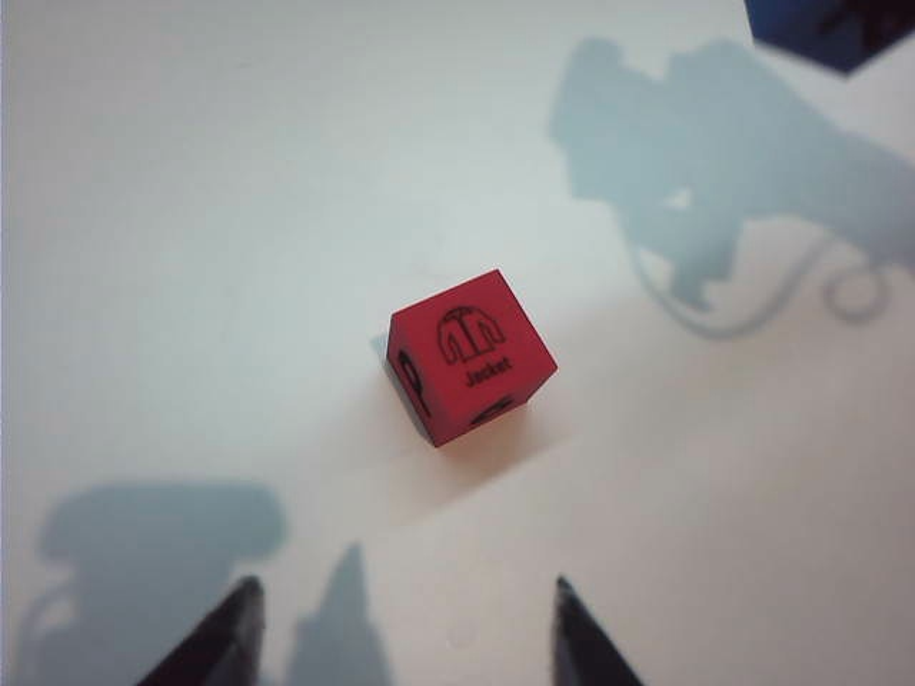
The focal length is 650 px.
How far is the fingertip position from the red block near (469, 358)?
A. 0.084 metres
B. 0.169 metres
Answer:
B. 0.169 metres
